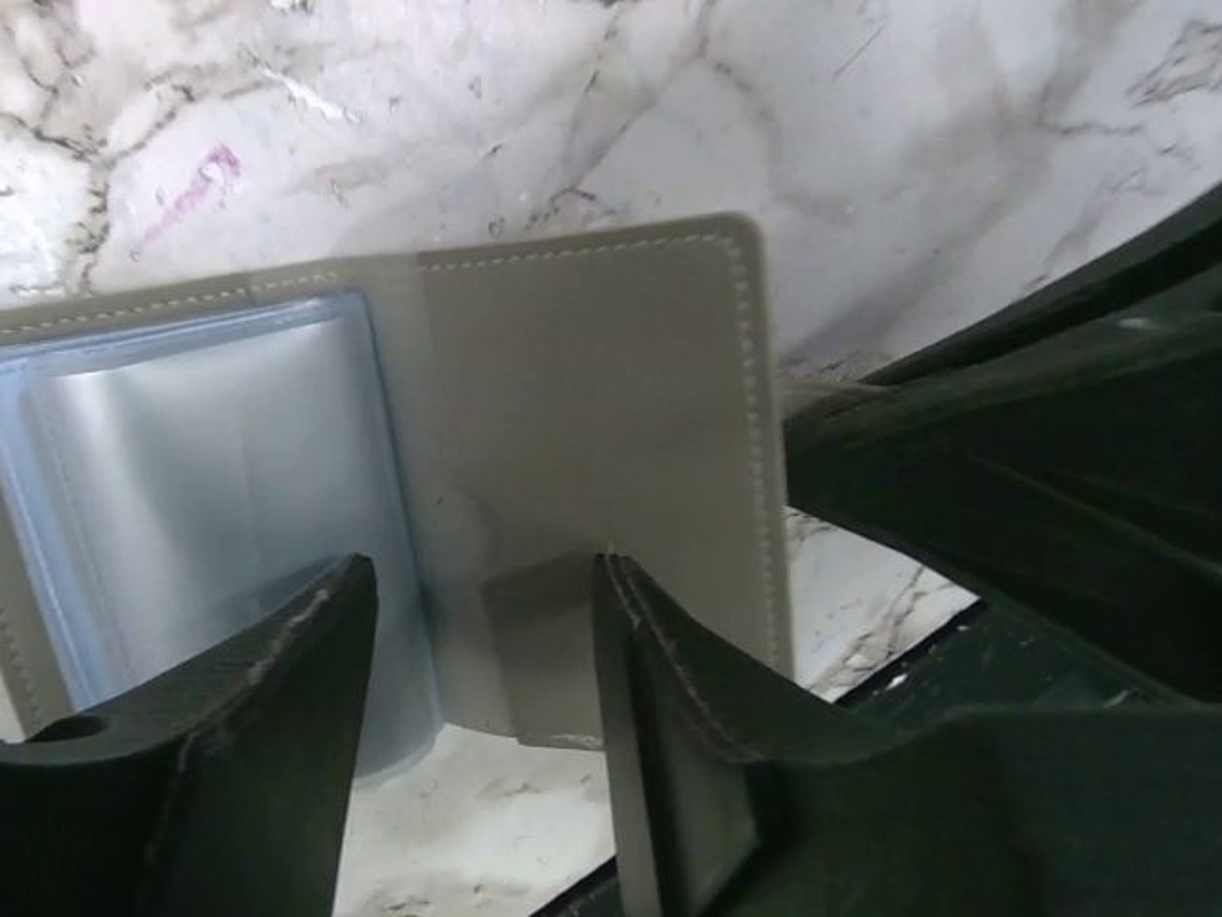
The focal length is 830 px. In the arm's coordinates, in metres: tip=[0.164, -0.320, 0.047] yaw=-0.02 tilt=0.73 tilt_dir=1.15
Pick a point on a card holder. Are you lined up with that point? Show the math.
Card holder: pixel (550, 438)
Going straight down, the gripper lands at: (462, 546)
Error right in the image ≈ 0.013 m
Error up in the image ≈ 0.023 m
Image right, in the arm's axes = (cos(yaw), sin(yaw)) = (cos(-0.02), sin(-0.02)) = (1.000, -0.020)
Image up, in the arm's axes = (-sin(yaw), cos(yaw)) = (0.020, 1.000)
Move = error right · image right + error up · image up = 0.013 · (1.000, -0.020) + 0.023 · (0.020, 1.000) = (0.013, 0.023) m
Goal = tip + move = (0.164, -0.320) + (0.013, 0.023) = (0.177, -0.297) m
Length of the move = √(0.013² + 0.023²) = 0.026 m
Lined up (within 0.02 m)? 0.026 ≥ 0.02, so no
